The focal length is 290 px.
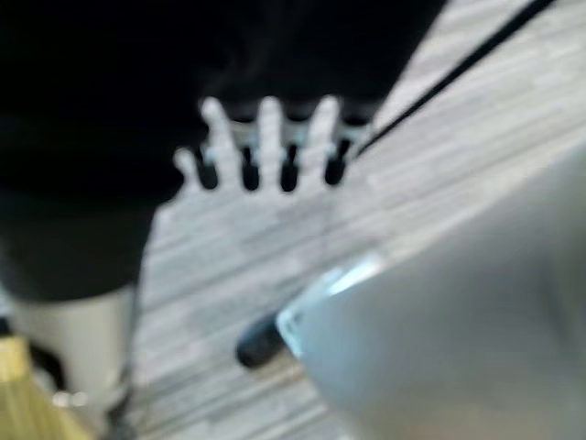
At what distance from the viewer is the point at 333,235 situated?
59.3 cm

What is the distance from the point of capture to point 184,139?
0.251 feet

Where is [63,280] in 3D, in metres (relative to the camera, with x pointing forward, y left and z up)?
(0.100, 0.075, -0.016)

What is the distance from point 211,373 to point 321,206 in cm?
38.6

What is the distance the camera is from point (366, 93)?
0.300 feet

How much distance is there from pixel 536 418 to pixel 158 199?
154 millimetres

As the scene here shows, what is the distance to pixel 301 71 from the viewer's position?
0.097m

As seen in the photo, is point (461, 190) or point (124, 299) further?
point (461, 190)

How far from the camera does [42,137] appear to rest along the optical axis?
0.070 meters

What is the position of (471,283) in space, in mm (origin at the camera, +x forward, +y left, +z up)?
(123, -81, -21)

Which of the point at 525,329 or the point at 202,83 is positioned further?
the point at 525,329

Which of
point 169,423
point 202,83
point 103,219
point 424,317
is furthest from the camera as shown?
point 169,423

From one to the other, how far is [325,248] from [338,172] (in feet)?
1.471

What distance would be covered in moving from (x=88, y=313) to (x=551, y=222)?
16.6cm

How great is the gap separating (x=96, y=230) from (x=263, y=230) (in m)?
0.497

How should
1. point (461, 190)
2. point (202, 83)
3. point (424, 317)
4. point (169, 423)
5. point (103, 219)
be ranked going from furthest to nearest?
point (461, 190) → point (169, 423) → point (424, 317) → point (103, 219) → point (202, 83)

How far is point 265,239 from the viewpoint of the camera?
0.585 meters

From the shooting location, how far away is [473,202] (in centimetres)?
62.0

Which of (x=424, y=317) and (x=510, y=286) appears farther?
(x=424, y=317)

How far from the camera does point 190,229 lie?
1.915 feet

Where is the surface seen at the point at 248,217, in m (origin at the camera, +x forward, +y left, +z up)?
(0.593, 0.064, 0.033)

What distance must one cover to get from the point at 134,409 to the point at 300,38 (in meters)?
0.639

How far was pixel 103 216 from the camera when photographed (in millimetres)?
87
